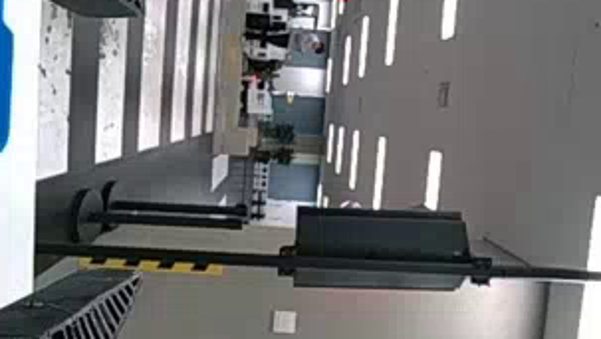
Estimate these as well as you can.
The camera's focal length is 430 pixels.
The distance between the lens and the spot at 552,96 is 2.5 m.
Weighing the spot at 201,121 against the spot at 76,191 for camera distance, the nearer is the spot at 76,191.
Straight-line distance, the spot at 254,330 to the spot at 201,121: 3.6 m.
